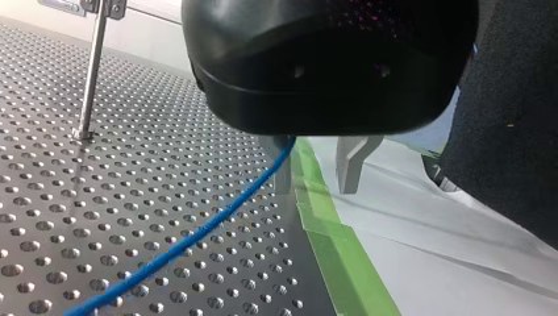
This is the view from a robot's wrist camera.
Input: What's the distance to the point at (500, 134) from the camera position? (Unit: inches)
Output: approx. 25.1 in
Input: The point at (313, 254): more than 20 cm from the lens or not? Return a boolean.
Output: true
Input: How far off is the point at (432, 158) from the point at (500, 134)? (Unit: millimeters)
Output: approx. 177 mm
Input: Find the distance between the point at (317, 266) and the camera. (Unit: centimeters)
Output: approx. 28.4 cm
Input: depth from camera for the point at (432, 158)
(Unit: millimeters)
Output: approx. 807 mm
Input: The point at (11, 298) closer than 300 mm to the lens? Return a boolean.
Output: true
